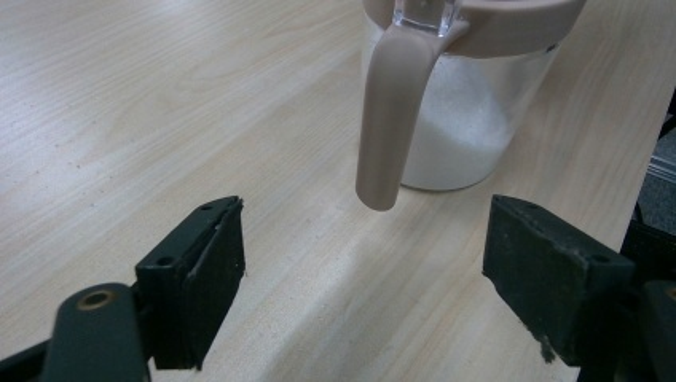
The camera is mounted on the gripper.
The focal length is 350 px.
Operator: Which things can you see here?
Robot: I can see a clear container with a beige handle, white powder inside it, a light wooden table and two dark gripper jaws.
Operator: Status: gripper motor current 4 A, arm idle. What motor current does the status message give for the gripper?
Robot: The gripper motor current is 4 A.
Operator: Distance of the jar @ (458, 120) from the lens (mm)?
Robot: The jar @ (458, 120) sits about 142 mm away.
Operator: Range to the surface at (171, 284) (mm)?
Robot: Estimated at 62 mm.
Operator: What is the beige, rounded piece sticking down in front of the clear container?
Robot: It is the container's handle.
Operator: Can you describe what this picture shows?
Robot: A gripper's two dark jaws are open over a light wood-grain table, with a clear container of white powder and a beige handle in front of them.
